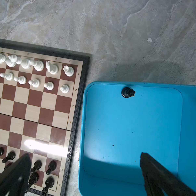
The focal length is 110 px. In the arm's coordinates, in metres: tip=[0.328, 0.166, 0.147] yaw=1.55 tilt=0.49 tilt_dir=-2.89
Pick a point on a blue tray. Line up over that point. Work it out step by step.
Blue tray: at (195, 118)
Spot straight below the gripper: (92, 122)
Offset right in the picture ≈ 0.167 m
Offset up in the picture ≈ 0.017 m
Picture right, in the arm's axes = (cos(yaw), sin(yaw)) = (cos(1.55), sin(1.55)) = (0.021, 1.000)
Picture up, in the arm's axes = (-sin(yaw), cos(yaw)) = (-1.000, 0.021)
Move = offset right · picture right + offset up · picture up = 0.167 · (0.021, 1.000) + 0.017 · (-1.000, 0.021) = (-0.013, 0.167) m
Target = tip + move = (0.328, 0.166) + (-0.013, 0.167) = (0.315, 0.333) m
Distance to move = √((-0.013)² + 0.167²) = 0.168 m
Already lined up (within 0.02 m)? 0.168 ≥ 0.02, so no
